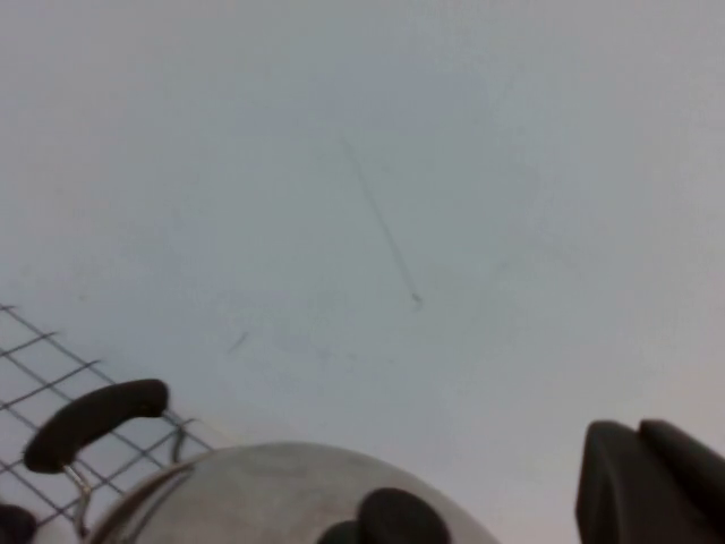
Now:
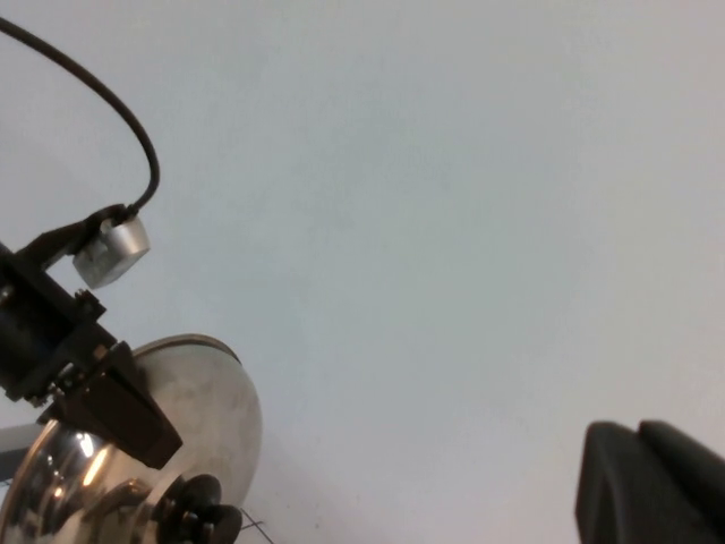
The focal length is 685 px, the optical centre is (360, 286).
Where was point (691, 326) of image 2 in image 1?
out of view
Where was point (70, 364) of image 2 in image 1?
moved
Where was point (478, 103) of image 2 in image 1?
out of view
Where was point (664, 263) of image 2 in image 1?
out of view
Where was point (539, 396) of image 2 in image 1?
[279, 75]
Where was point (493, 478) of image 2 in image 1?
[236, 191]
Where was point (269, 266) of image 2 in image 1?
out of view
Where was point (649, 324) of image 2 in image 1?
out of view
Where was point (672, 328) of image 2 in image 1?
out of view
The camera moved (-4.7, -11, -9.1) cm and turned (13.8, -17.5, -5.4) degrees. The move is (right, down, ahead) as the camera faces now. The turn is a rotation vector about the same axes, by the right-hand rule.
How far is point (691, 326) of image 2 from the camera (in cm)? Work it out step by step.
Same point in image 1: out of view, so can't triangulate
Depth by eye: about 48.2 cm
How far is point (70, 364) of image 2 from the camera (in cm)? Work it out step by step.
Same point in image 1: it moved, so can't triangulate
Depth by eye: about 34.1 cm
